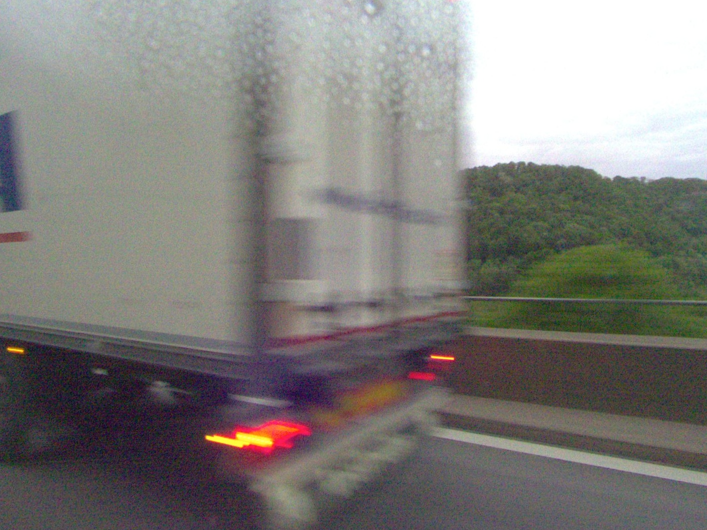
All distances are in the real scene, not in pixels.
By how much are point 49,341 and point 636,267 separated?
1877 cm

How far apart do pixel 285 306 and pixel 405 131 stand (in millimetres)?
924

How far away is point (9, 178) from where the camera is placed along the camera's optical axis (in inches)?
146

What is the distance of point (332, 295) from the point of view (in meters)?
2.12

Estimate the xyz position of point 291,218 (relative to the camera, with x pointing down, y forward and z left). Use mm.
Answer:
(-206, 2268, 288)

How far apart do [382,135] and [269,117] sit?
646 mm

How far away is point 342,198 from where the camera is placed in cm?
213

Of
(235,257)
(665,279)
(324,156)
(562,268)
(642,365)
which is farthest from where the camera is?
(562,268)

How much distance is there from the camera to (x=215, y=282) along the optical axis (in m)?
2.51

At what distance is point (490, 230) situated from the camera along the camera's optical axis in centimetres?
342

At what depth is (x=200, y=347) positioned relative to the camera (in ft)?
8.33

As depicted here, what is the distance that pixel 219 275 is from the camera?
8.18 ft

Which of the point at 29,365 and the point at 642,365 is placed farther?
the point at 642,365

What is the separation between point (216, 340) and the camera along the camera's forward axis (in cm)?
243

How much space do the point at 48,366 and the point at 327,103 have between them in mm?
2863

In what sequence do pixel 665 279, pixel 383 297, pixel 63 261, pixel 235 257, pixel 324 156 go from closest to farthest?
pixel 383 297 → pixel 324 156 → pixel 235 257 → pixel 63 261 → pixel 665 279

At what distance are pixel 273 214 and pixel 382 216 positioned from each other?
60 centimetres

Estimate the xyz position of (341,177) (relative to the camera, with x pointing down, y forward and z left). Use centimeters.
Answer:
(-36, 214, 5)

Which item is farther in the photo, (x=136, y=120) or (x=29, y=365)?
(x=29, y=365)

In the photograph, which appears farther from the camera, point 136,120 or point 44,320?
point 44,320

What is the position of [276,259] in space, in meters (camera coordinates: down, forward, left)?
(-0.02, 2.31, 0.36)

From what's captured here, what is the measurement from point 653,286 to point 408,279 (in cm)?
1803

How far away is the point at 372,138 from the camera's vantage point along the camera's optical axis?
2.00 meters
